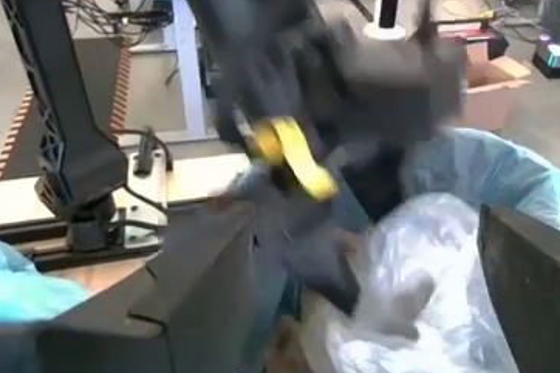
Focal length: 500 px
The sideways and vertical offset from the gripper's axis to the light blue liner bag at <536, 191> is 126 millimetres right and 90 millimetres down.
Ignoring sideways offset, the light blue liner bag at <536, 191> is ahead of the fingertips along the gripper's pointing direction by 205 millimetres.
